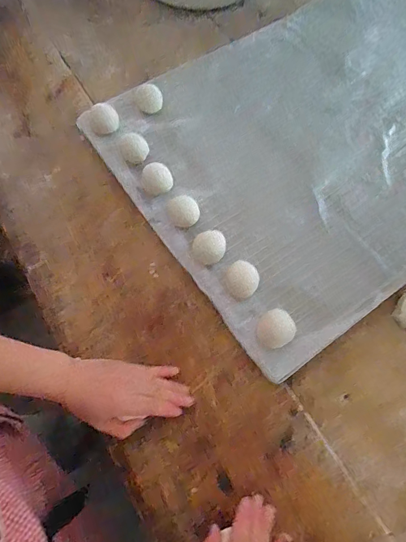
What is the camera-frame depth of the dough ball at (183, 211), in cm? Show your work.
Edge pixels: (183, 194), (183, 228)
True span across the line of sight ≈ 4.8 cm
Span in the image = 228 − 194 = 34 px
Focal length ≈ 360 px
Depth = focal length × true span ÷ span in the image = 360 × 4.8 ÷ 34 = 50.8 cm
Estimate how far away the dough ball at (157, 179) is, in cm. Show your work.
Edge pixels: (156, 162), (156, 196)
True span across the line of sight ≈ 4.9 cm
Span in the image = 196 − 162 = 34 px
Depth = focal length × true span ÷ span in the image = 360 × 4.9 ÷ 34 = 51.9 cm
